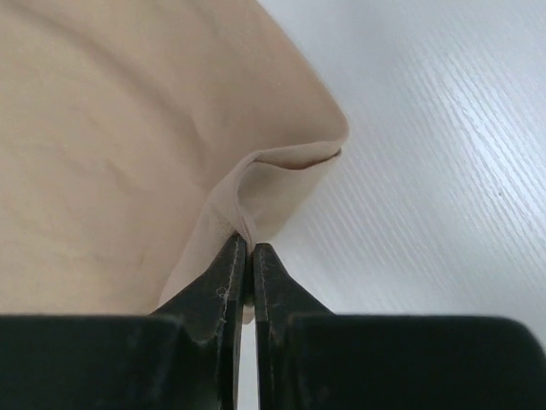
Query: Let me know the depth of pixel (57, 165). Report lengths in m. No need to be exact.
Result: That's 0.28 meters.
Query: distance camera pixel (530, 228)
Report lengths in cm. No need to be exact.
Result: It's about 22 centimeters away.
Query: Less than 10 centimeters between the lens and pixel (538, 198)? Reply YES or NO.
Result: NO
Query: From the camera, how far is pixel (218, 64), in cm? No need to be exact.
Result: Roughly 24 centimeters from the viewpoint.
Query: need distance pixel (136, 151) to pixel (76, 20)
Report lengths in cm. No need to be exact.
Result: About 9 centimeters.
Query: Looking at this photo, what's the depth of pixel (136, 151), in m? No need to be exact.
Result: Somewhere near 0.26 meters.
